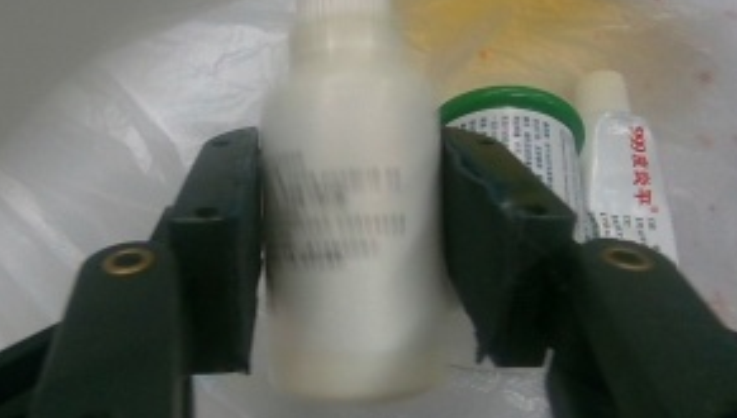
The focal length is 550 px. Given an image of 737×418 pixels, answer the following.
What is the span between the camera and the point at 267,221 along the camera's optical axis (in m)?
0.097

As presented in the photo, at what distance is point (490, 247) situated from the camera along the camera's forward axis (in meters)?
0.083

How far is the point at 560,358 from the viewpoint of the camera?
0.076 metres

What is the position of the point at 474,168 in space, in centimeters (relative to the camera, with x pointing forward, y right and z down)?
(9.3, 1.7, -0.7)

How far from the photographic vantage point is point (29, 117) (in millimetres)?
151

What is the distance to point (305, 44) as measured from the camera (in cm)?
10.1

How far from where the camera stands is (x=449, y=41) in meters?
0.184

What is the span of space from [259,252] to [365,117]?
3.0 centimetres

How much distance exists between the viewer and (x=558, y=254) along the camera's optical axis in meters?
0.078

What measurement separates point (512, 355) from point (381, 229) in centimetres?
2.8

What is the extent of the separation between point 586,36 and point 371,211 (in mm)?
139

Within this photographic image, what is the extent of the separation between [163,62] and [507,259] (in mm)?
126

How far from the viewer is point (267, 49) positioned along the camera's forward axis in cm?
16.7

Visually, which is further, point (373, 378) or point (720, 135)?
point (720, 135)

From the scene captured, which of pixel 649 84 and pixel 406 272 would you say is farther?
pixel 649 84

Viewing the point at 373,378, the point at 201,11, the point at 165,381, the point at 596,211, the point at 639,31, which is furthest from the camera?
the point at 639,31

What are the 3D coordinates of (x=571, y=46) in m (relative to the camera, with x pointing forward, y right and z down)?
(0.190, 0.067, -0.054)

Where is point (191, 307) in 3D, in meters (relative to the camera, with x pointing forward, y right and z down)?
(0.076, -0.025, 0.014)

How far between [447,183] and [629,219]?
0.067 metres

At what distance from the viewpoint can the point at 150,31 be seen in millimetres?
162

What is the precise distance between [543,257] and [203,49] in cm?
12.6

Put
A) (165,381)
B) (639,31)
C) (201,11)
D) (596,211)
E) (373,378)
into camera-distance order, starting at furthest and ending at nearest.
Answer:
(639,31)
(201,11)
(596,211)
(373,378)
(165,381)

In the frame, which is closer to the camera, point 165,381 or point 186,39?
point 165,381
